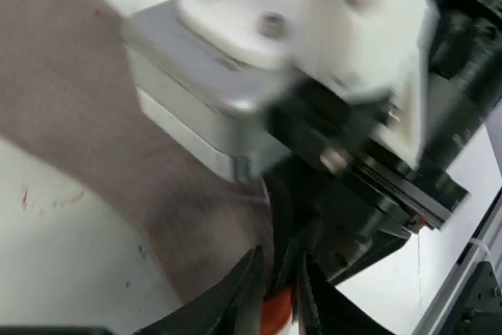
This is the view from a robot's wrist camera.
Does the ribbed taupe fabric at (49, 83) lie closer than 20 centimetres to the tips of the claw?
Yep

